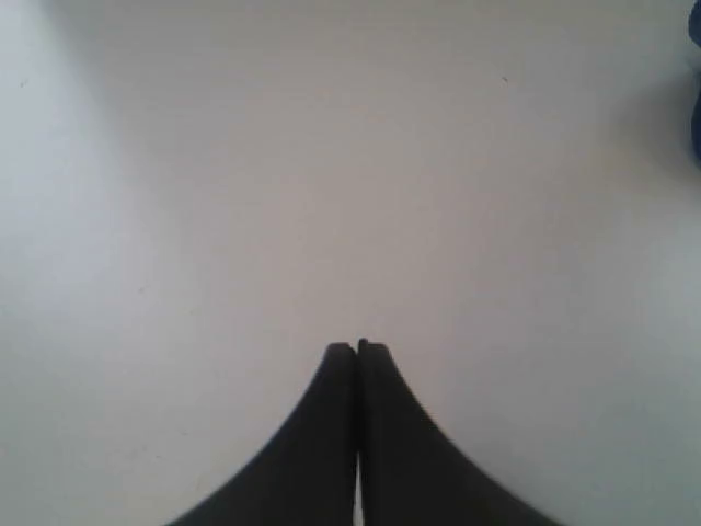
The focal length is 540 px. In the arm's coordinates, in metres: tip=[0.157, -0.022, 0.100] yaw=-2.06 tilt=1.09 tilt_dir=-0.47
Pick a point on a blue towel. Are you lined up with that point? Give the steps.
Blue towel: at (696, 122)
Spot straight below the gripper: (358, 519)
Gap right in the image ~ 0.210 m
Gap up in the image ~ 0.221 m
Image right, in the arm's axes = (cos(yaw), sin(yaw)) = (cos(-2.06), sin(-2.06)) = (-0.470, -0.883)
Image up, in the arm's axes = (-sin(yaw), cos(yaw)) = (0.883, -0.470)
Move = gap right * image right + gap up * image up = 0.210 * (-0.470, -0.883) + 0.221 * (0.883, -0.470) = (0.096, -0.289) m
New position = tip + move = (0.157, -0.022) + (0.096, -0.289) = (0.253, -0.311) m
Length of the move = sqrt(0.096**2 + (-0.289)**2) = 0.305 m
Lined up (within 0.02 m)? 0.305 >= 0.02, so no
